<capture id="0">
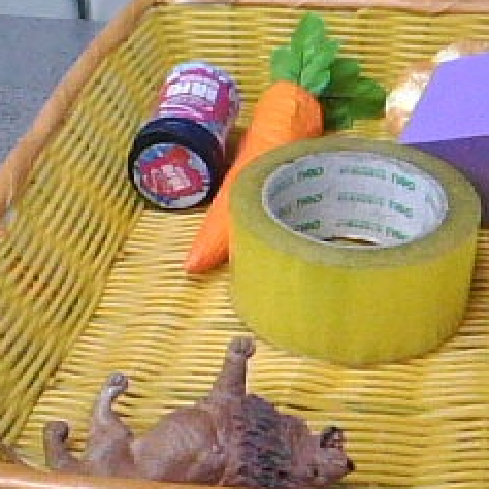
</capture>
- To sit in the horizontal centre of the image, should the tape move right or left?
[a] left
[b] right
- a
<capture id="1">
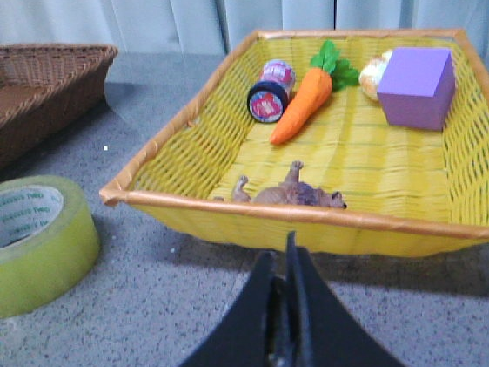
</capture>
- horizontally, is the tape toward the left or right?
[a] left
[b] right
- a
